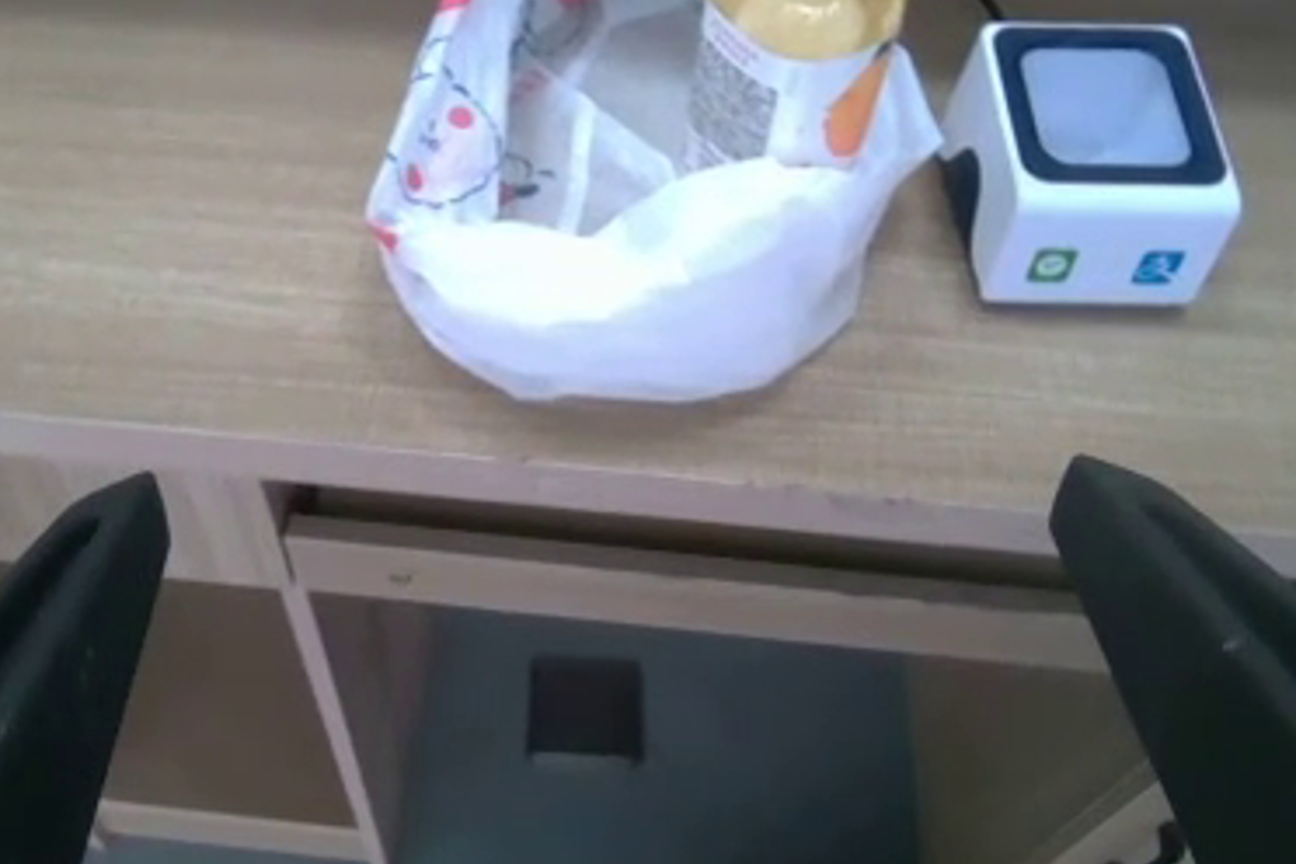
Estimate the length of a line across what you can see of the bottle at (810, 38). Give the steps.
Real size ≈ 6.6 cm
Edges: (702, 38), (893, 38)
Size in the image = 893 - 702 = 191 px
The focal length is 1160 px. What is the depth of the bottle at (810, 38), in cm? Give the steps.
Distance = focal length * real size / size in the image = 1160 * 6.6 / 191 = 40.1 cm
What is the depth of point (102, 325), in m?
0.486
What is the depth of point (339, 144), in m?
0.551
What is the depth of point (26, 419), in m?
0.462
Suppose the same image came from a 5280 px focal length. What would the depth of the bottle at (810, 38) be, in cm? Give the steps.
Distance = focal length * real size / size in the image = 5280 * 6.6 / 191 = 182.5 cm
